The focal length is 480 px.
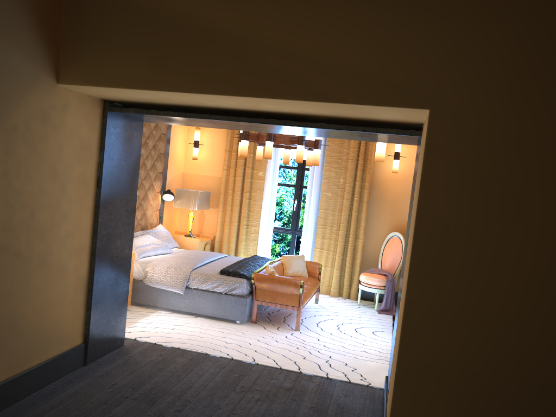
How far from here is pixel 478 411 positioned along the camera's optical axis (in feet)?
9.15

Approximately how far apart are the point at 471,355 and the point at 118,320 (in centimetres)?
306

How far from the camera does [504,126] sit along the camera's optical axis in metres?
2.69

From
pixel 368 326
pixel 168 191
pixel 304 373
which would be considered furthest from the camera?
pixel 168 191

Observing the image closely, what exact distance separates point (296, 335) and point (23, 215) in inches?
127

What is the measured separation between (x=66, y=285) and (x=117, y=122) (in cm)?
138

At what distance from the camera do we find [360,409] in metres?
3.77

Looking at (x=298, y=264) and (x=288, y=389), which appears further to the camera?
(x=298, y=264)

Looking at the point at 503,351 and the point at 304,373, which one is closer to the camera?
the point at 503,351

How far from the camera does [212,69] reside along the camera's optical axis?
121 inches

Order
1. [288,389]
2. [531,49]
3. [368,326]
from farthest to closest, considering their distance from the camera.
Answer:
[368,326]
[288,389]
[531,49]

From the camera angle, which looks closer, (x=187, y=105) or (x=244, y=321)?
(x=187, y=105)

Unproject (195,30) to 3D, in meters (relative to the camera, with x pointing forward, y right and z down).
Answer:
(3.08, -0.53, -1.21)

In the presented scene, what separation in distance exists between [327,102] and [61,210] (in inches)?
82.2

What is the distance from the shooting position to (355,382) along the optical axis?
4267 millimetres

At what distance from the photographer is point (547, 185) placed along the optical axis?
2650 millimetres

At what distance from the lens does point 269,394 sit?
3.86m

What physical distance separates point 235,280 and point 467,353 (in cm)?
324

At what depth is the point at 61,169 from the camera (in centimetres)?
348

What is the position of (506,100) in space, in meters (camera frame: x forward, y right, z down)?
(2.68, 1.27, -0.66)

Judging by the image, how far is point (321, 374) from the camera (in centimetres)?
437

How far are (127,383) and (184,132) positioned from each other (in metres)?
5.18

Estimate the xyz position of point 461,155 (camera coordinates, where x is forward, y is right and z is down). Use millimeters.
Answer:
(2747, 1046, -360)
